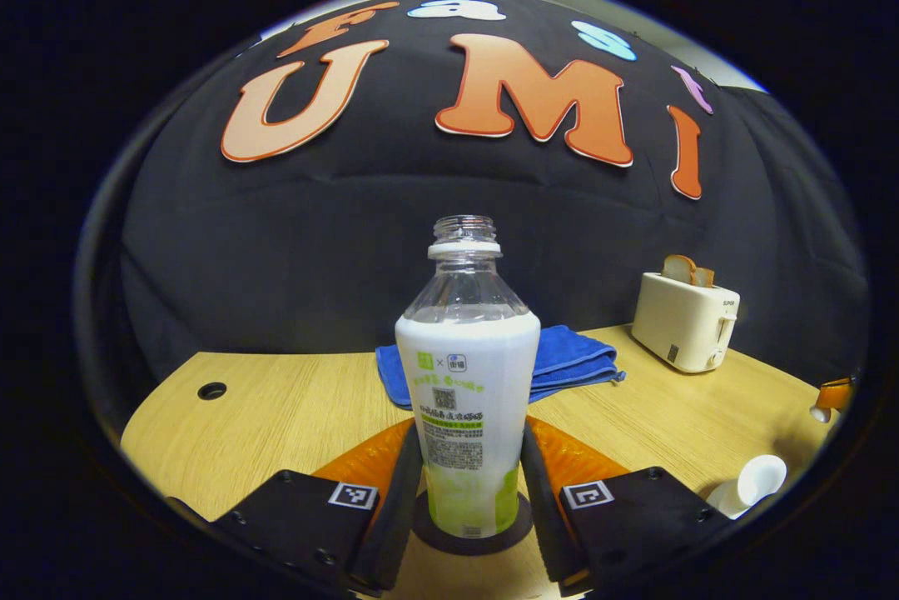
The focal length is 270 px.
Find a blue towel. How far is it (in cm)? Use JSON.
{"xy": [573, 357], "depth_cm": 31.9}
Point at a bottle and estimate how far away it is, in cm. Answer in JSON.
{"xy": [466, 327], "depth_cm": 8.7}
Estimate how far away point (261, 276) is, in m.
0.32
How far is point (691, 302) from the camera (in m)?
0.29
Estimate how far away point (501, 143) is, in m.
0.34
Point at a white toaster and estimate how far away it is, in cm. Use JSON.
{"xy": [685, 313], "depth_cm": 30.4}
